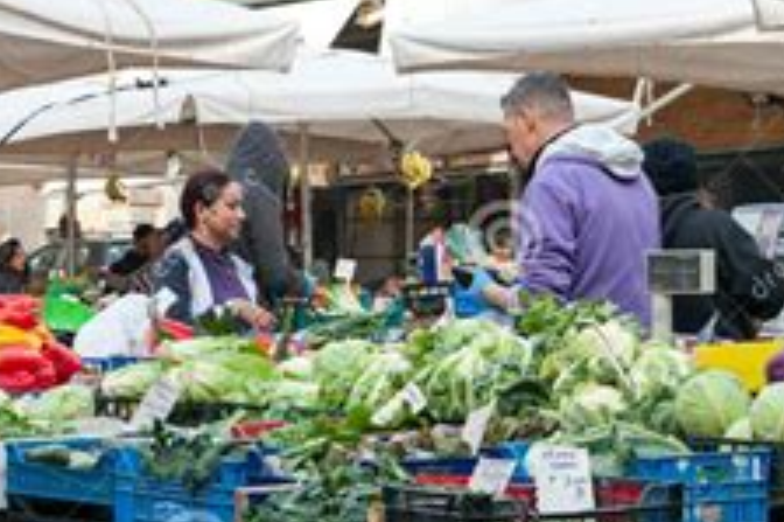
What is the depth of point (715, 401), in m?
7.211
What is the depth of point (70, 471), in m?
8.000
